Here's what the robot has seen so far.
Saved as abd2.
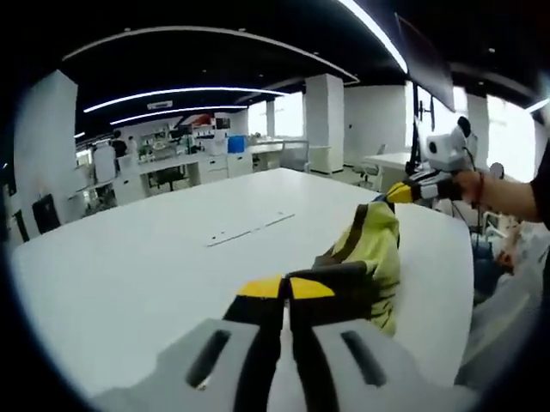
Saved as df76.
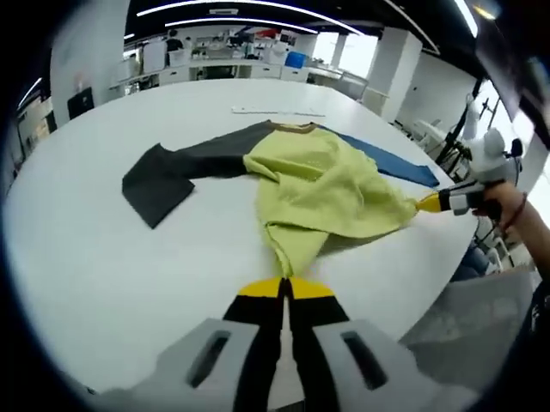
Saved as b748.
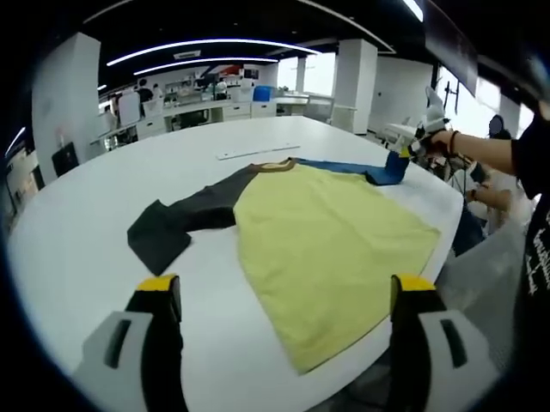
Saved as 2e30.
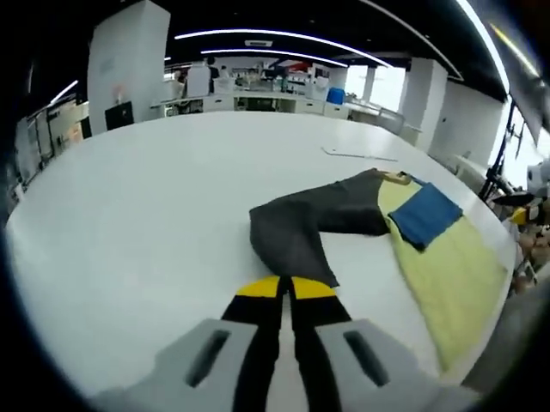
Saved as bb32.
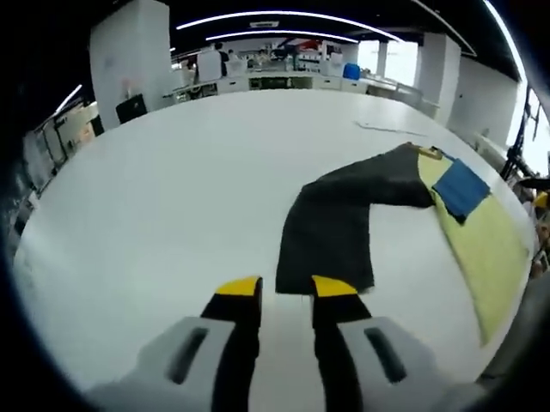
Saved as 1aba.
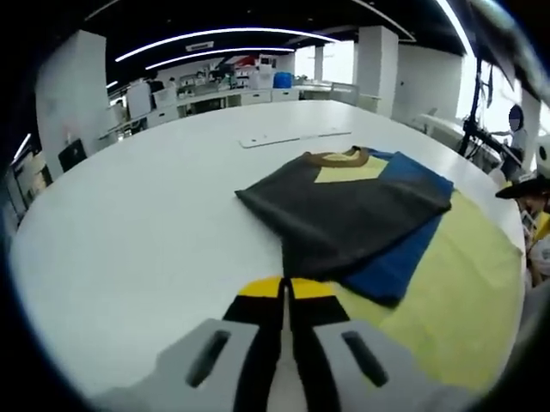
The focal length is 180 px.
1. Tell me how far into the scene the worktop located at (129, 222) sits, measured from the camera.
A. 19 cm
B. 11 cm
A
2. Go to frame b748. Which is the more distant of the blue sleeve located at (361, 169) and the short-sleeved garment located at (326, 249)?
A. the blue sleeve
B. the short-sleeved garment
A
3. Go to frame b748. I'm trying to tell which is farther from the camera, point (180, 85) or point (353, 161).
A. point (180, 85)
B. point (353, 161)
A
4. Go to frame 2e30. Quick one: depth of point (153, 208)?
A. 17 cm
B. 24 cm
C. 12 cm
B
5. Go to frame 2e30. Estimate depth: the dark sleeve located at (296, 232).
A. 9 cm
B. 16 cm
B
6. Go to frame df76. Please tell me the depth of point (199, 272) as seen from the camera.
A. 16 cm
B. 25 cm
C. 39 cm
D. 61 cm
A
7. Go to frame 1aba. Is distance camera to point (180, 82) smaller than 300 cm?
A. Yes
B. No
B
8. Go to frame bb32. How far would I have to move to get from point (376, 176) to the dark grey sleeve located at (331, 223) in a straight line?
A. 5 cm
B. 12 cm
B
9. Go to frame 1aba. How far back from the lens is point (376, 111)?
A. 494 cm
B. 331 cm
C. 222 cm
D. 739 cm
B
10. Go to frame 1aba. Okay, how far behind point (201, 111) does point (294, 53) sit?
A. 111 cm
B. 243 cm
B
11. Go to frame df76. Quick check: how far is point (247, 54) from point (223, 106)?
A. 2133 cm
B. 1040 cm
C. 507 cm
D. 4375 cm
C
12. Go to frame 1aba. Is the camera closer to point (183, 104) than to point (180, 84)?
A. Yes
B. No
A
